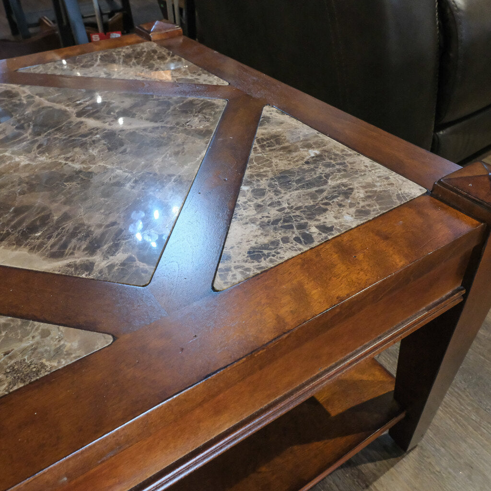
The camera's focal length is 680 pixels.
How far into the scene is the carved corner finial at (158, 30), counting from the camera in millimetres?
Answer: Roughly 1459 millimeters
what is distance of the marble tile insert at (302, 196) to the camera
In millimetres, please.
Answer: Roughly 969 millimeters
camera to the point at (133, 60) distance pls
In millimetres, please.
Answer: Roughly 1353 millimeters
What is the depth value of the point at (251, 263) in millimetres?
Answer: Roughly 878 millimeters
